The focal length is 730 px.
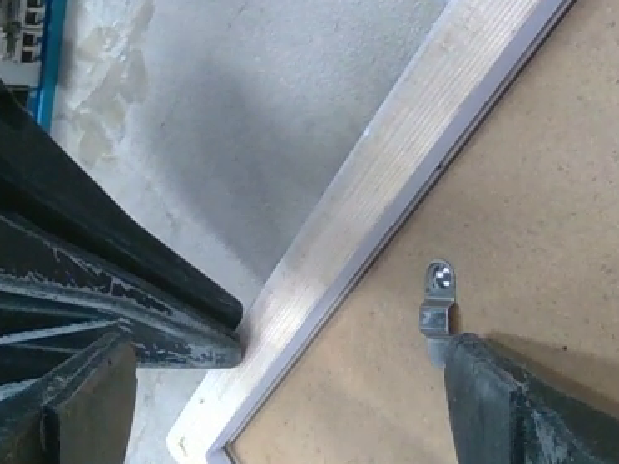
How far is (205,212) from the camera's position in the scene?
227 mm

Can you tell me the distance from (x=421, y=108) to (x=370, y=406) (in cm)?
7.2

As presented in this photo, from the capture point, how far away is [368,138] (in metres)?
0.152

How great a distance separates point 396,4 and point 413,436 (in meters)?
0.098

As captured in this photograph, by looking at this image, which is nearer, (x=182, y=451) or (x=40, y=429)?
(x=40, y=429)

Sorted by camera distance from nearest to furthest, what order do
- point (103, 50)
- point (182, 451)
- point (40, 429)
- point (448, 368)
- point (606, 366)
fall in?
1. point (40, 429)
2. point (606, 366)
3. point (448, 368)
4. point (182, 451)
5. point (103, 50)

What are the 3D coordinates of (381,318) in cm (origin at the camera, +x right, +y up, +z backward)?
(1.7, -2.0, -16.6)

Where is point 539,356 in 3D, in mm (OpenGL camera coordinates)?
(44, -24, -138)

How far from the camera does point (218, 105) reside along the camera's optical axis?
0.217 m

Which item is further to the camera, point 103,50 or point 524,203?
point 103,50

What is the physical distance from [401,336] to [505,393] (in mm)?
54

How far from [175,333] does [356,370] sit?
0.044 metres

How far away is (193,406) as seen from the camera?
0.684ft

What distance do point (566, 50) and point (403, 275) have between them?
57mm

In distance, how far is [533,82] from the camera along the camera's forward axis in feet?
0.442

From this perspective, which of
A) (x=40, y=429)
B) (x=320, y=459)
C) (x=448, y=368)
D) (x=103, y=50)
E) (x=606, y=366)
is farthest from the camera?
(x=103, y=50)

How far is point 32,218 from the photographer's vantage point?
0.156 meters

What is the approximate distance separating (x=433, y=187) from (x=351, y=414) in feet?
0.202

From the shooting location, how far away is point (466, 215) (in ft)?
0.484

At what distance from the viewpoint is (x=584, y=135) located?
12.9cm

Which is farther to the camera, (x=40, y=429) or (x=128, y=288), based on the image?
(x=128, y=288)

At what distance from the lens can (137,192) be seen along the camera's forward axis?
253 mm

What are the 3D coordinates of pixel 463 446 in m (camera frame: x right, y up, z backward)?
(0.029, -0.041, -0.135)
